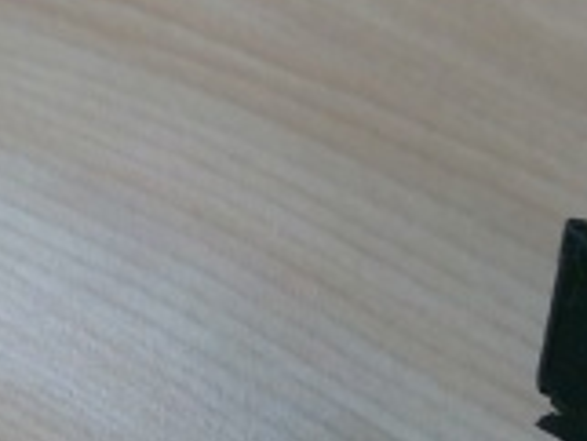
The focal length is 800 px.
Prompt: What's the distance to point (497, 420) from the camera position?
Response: 6.2 inches

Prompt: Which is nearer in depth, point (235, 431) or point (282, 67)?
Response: Point (235, 431)

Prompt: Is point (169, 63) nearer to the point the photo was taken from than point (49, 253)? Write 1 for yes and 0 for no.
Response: 0

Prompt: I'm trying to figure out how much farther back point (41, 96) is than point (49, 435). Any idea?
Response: 1.3 inches

